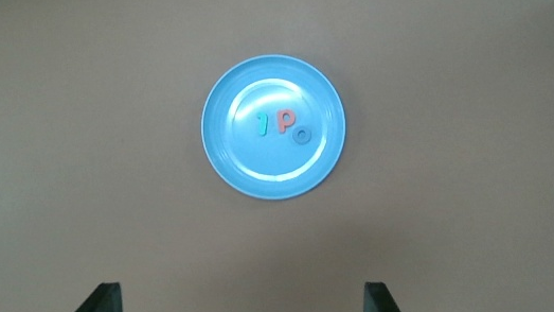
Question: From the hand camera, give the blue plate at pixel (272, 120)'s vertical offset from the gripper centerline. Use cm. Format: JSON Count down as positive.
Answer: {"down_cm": -4.8}

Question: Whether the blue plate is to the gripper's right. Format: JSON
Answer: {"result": true}

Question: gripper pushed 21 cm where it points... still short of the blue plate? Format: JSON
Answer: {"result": true}

